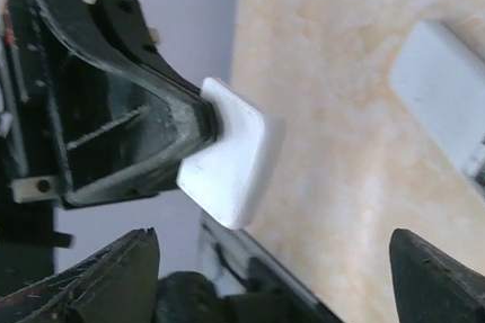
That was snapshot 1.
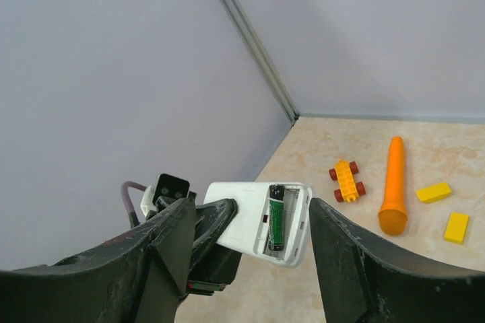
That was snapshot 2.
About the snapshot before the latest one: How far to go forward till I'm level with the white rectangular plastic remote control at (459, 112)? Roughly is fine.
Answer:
0.13 m
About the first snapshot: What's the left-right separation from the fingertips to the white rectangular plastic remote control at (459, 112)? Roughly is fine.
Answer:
0.11 m to the right
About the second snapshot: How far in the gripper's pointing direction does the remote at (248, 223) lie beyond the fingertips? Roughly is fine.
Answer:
0.02 m
